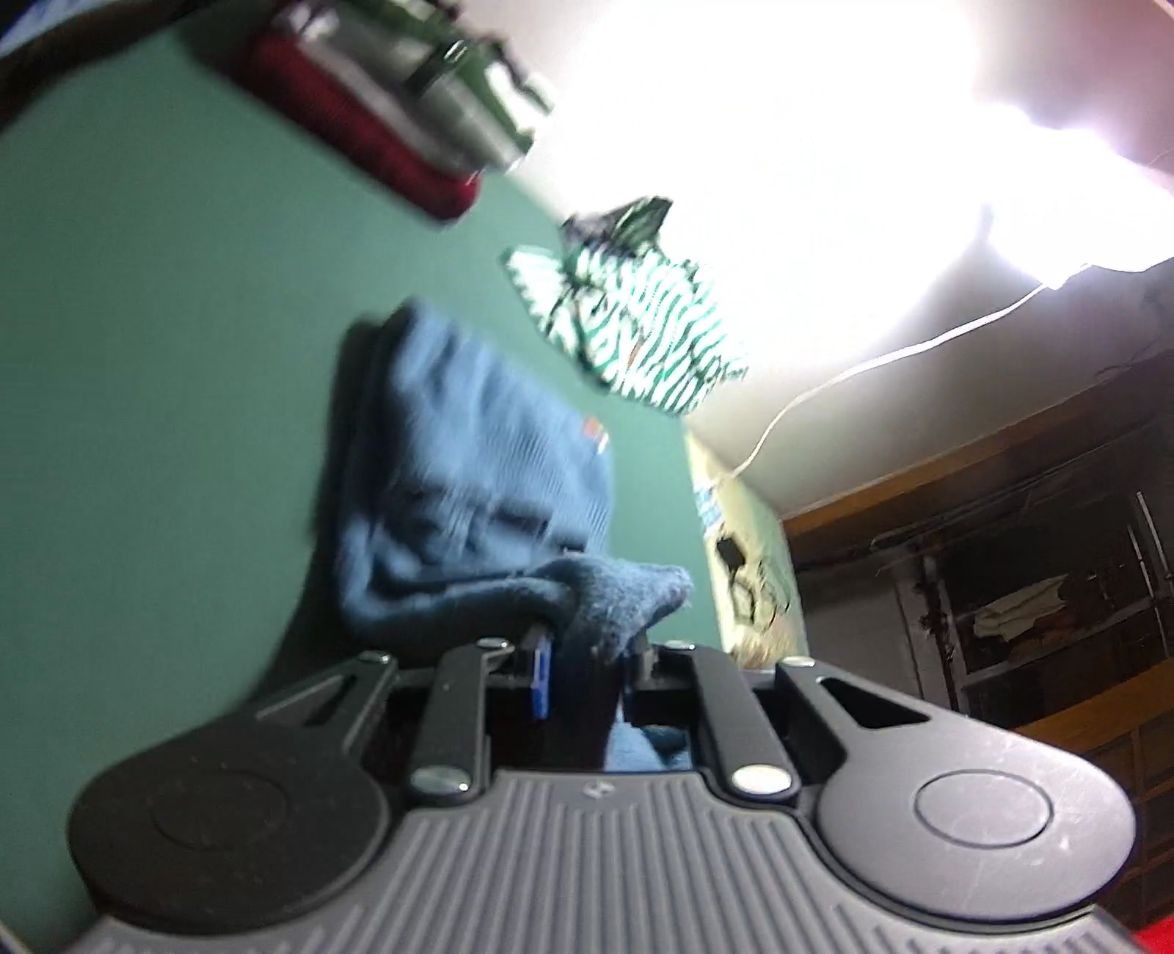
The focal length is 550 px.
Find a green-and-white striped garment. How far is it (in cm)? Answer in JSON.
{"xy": [642, 323], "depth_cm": 64.3}
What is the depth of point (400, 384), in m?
0.285
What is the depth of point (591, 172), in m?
0.634
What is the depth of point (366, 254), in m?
0.351
